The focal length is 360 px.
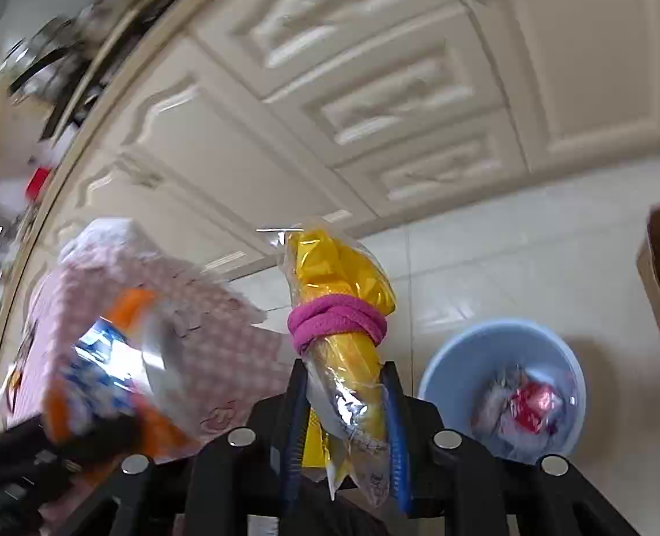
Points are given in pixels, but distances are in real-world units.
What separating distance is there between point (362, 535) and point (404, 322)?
0.586 m

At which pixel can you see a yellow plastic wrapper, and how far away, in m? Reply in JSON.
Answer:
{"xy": [338, 285], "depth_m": 0.140}

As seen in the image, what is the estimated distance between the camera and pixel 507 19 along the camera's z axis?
415mm

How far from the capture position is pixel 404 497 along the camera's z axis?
0.065m

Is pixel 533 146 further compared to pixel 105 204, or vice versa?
pixel 105 204

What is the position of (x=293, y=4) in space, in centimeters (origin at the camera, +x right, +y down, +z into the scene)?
(-6.1, -41.0, 44.3)

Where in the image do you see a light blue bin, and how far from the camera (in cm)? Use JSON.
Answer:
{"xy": [505, 331], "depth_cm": 48.4}

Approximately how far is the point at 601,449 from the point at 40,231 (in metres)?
1.824

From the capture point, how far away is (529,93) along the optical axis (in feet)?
1.753

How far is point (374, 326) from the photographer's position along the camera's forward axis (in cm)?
13.1

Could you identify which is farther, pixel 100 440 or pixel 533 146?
pixel 533 146

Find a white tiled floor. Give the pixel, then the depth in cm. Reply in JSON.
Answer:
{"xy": [516, 250], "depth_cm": 76.4}

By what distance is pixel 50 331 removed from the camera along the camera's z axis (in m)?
0.260

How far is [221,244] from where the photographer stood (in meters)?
1.104

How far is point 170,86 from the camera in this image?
579 mm

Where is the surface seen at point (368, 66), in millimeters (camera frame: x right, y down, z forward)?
(63, -348, 543)

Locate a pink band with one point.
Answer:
(338,323)

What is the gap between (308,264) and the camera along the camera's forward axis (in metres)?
0.144

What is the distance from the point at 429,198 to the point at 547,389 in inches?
20.63

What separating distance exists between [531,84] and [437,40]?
0.658 ft
